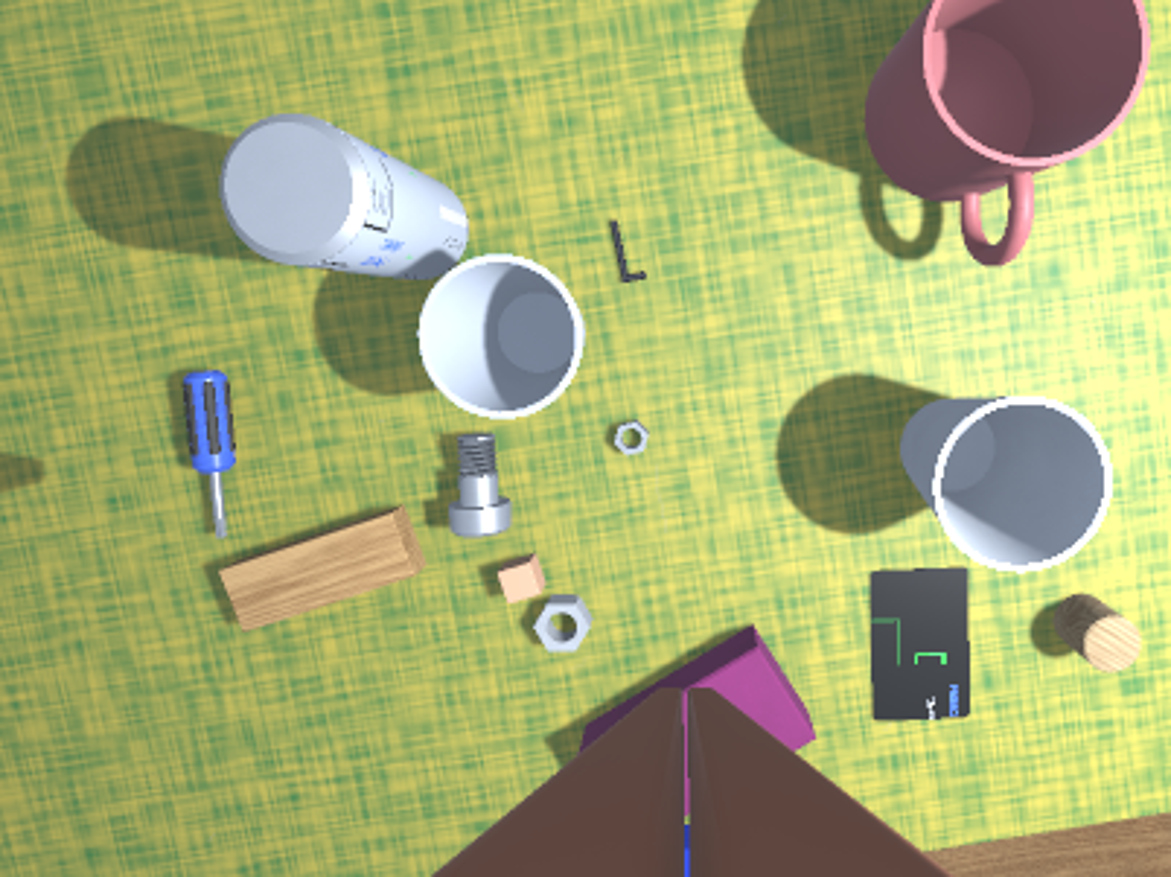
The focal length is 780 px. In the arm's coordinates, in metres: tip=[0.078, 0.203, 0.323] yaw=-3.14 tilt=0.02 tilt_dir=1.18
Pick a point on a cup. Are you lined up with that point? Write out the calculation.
Cup: pixel (502, 336)
Where the gripper would land: (686, 439)
Gap right in the image ≈ -0.096 m
Gap up in the image ≈ 0.057 m
Image right, in the arm's axes = (cos(yaw), sin(yaw)) = (cos(-3.14), sin(-3.14)) = (-1.000, -0.002)
Image up, in the arm's axes = (-sin(yaw), cos(yaw)) = (0.002, -1.000)
Move = gap right · image right + gap up · image up = -0.096 · (-1.000, -0.002) + 0.057 · (0.002, -1.000) = (0.096, -0.057) m
Goal = tip + move = (0.078, 0.203) + (0.096, -0.057) = (0.174, 0.146) m
Length of the move = √(0.096² + (-0.057)²) = 0.112 m
Lined up (within 0.02 m)? 0.112 ≥ 0.02, so no
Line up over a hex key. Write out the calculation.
Hex key: pixel (621, 257)
Where the gripper would land: (686, 439)
Gap right in the image ≈ -0.033 m
Gap up in the image ≈ 0.097 m
Image right, in the arm's axes = (cos(yaw), sin(yaw)) = (cos(-3.14), sin(-3.14)) = (-1.000, -0.002)
Image up, in the arm's axes = (-sin(yaw), cos(yaw)) = (0.002, -1.000)
Move = gap right · image right + gap up · image up = -0.033 · (-1.000, -0.002) + 0.097 · (0.002, -1.000) = (0.033, -0.097) m
Goal = tip + move = (0.078, 0.203) + (0.033, -0.097) = (0.111, 0.106) m
Length of the move = √(0.033² + (-0.097)²) = 0.102 m
Already lined up (within 0.02 m)? 0.102 ≥ 0.02, so no
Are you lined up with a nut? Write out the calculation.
Nut: pixel (624, 447)
Where the gripper would land: (686, 439)
Gap right in the image ≈ -0.032 m
Gap up in the image ≈ -0.002 m
Image right, in the arm's axes = (cos(yaw), sin(yaw)) = (cos(-3.14), sin(-3.14)) = (-1.000, -0.002)
Image up, in the arm's axes = (-sin(yaw), cos(yaw)) = (0.002, -1.000)
Move = gap right · image right + gap up · image up = -0.032 · (-1.000, -0.002) + (-0.002) · (0.002, -1.000) = (0.032, 0.002) m
Goal = tip + move = (0.078, 0.203) + (0.032, 0.002) = (0.110, 0.205) m
Length of the move = √(0.032² + 0.002²) = 0.032 m
Lined up (within 0.02 m)? 0.032 ≥ 0.02, so no
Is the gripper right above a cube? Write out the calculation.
Cube: pixel (522, 578)
Where the gripper would land: (686, 439)
Gap right in the image ≈ -0.086 m
Gap up in the image ≈ -0.069 m
Image right, in the arm's axes = (cos(yaw), sin(yaw)) = (cos(-3.14), sin(-3.14)) = (-1.000, -0.002)
Image up, in the arm's axes = (-sin(yaw), cos(yaw)) = (0.002, -1.000)
Move = gap right · image right + gap up · image up = -0.086 · (-1.000, -0.002) + (-0.069) · (0.002, -1.000) = (0.086, 0.069) m
Goal = tip + move = (0.078, 0.203) + (0.086, 0.069) = (0.164, 0.272) m
Length of the move = √(0.086² + 0.069²) = 0.110 m
Lined up (within 0.02 m)? 0.110 ≥ 0.02, so no
